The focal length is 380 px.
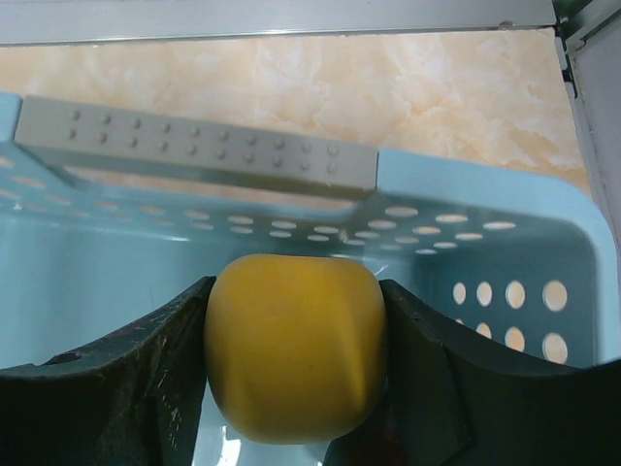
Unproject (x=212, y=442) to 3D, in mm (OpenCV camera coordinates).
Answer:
(-39, 82, 150)

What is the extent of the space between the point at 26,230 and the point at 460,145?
0.197 m

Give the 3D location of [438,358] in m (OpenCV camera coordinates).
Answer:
(0.029, 0.028, 0.087)

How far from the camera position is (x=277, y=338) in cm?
10.3

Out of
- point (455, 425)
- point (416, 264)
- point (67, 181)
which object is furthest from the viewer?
point (416, 264)

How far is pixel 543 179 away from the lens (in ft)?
0.315

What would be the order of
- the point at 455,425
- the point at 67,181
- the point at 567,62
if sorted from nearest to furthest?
the point at 455,425 → the point at 67,181 → the point at 567,62

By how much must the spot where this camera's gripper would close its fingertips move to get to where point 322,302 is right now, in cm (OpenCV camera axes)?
(0.7, -0.2, -4.2)

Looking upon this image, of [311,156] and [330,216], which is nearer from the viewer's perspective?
[311,156]

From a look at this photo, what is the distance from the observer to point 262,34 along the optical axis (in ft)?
0.634

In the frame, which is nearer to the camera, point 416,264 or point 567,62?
point 416,264

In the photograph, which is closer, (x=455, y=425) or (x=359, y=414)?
(x=455, y=425)

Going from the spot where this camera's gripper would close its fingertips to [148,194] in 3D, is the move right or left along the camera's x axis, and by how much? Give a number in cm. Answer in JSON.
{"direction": "left", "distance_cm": 4.4}

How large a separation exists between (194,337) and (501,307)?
0.100 metres

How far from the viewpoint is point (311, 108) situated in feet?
0.590

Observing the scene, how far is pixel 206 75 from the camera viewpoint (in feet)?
0.573

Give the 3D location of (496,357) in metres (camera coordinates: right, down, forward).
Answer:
(0.038, 0.025, 0.077)

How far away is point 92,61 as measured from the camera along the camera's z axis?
0.548 feet

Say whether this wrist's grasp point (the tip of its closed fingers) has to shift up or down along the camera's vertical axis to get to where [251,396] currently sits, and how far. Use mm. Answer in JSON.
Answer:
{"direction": "down", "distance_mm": 23}

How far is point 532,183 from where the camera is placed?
9.5cm

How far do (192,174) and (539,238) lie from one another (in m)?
0.096

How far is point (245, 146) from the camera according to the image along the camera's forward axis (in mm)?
85

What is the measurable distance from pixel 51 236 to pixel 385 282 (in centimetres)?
13.3

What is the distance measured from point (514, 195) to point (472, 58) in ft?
0.451

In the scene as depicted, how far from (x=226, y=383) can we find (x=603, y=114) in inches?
10.61

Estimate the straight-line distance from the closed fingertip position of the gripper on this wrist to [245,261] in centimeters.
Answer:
3.8

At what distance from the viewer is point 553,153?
0.648ft
